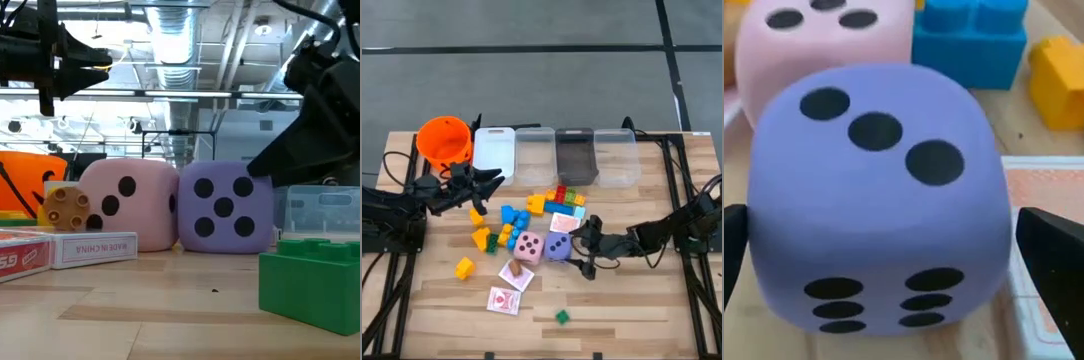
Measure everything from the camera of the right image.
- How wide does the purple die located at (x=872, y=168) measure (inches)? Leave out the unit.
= 2.8
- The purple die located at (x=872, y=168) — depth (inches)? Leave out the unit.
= 3.8
